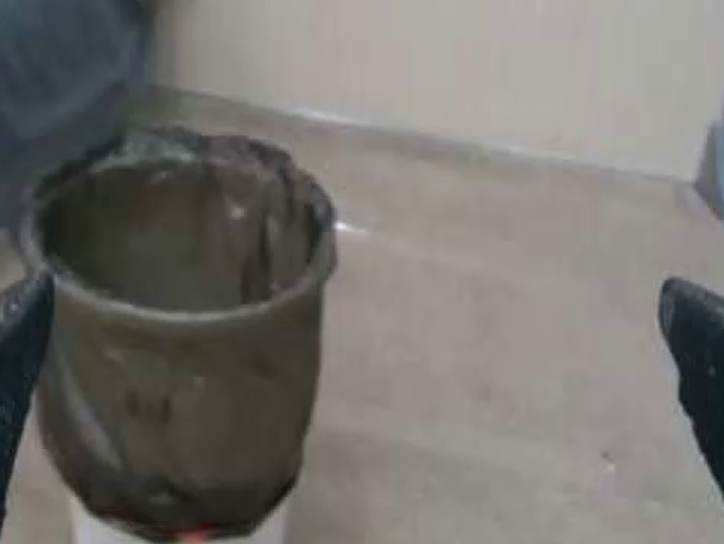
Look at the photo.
(1) Which is more close to camera, point (459, 350) or point (709, 97)?
Solution: point (459, 350)
(2) Which is more close to camera, the can at (181, 385) or point (559, 177)?
Solution: can at (181, 385)
(3) Which is more close to camera, point (160, 61) or point (103, 305)?
Solution: point (103, 305)
(4) Which is more close to camera, point (187, 326) or point (584, 101)?
Solution: point (187, 326)
(5) how far apart the can at (181, 385) and point (709, 97)
Answer in m. A rough figure will do.
Solution: 1.3
